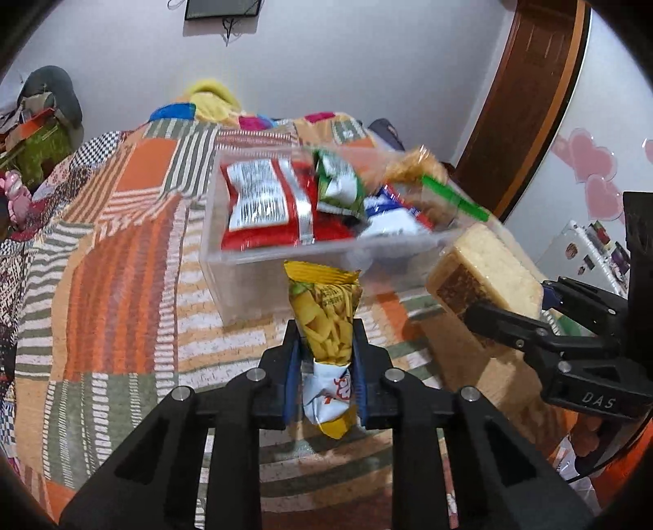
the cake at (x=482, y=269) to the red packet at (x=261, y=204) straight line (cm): 14.3
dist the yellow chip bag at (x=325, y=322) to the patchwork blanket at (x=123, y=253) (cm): 25.4
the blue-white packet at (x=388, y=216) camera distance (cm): 20.5
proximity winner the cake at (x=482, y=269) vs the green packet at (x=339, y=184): cake
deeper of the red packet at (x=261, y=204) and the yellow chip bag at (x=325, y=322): red packet
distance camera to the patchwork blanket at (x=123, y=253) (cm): 20.9
